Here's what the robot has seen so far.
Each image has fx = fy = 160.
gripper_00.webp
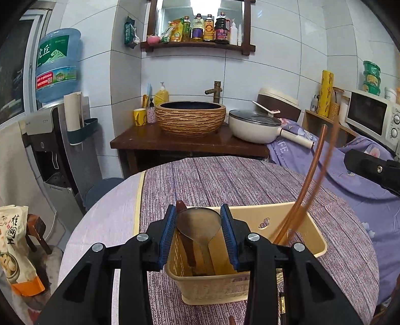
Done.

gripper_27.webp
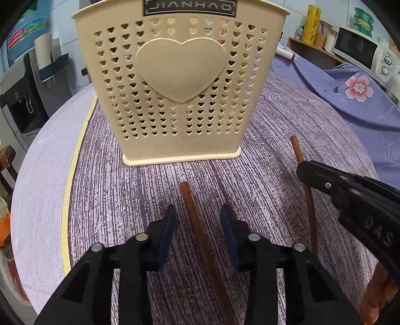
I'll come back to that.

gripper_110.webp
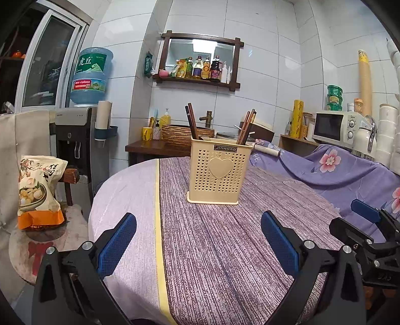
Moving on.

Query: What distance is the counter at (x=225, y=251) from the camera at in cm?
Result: around 22.5 centimetres
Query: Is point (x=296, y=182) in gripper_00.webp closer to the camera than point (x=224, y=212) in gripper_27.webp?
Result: no
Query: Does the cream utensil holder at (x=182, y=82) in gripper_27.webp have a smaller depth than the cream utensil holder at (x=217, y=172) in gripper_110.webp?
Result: yes
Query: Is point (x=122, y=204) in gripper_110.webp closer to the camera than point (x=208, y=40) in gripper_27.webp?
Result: no
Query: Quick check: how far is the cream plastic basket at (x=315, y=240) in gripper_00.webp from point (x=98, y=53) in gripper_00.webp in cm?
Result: around 99.8 centimetres
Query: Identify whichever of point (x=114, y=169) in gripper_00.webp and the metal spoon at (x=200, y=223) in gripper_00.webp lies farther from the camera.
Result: point (x=114, y=169) in gripper_00.webp
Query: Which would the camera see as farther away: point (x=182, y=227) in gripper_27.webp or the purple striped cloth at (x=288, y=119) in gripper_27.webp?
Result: the purple striped cloth at (x=288, y=119) in gripper_27.webp
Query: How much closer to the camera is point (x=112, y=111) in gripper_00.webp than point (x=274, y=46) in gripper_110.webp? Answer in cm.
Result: 45.4 centimetres
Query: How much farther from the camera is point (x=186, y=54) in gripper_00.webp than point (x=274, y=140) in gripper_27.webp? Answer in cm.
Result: 68.2 centimetres
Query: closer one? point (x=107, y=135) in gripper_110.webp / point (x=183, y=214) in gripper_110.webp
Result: point (x=183, y=214) in gripper_110.webp
